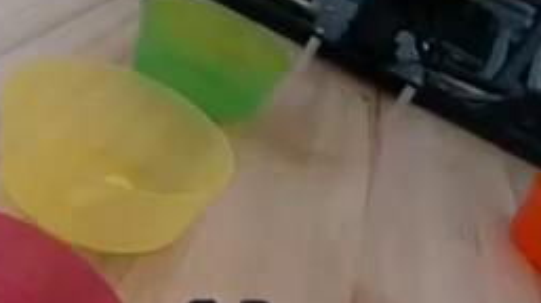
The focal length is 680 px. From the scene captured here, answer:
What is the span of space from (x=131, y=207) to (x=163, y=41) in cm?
19.9

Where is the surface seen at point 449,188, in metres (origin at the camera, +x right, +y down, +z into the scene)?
(0.143, 0.032, 0.579)

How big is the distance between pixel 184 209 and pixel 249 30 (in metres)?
0.280

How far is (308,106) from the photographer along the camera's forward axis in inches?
23.45

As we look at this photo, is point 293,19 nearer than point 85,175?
No

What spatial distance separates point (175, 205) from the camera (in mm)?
304

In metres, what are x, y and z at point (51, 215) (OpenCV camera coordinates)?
(-0.100, 0.029, 0.300)

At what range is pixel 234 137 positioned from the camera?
477 millimetres

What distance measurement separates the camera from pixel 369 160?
549 mm

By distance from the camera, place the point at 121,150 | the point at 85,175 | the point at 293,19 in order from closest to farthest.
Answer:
the point at 85,175, the point at 121,150, the point at 293,19

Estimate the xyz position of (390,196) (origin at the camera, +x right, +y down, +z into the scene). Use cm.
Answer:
(8.5, 3.4, 50.9)

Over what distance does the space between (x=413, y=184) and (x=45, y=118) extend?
30.6 centimetres

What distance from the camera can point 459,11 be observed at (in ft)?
2.283

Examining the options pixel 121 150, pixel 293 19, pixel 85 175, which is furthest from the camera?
pixel 293 19

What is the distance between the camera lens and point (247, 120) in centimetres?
51.2

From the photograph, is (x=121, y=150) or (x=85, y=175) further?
(x=121, y=150)

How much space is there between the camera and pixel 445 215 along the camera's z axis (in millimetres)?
526

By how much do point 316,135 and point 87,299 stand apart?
1.092ft

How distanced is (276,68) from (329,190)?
0.119 m

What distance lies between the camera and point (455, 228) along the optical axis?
1.685 ft

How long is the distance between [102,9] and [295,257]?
308 millimetres

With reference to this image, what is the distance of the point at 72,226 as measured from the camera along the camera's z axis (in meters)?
0.300
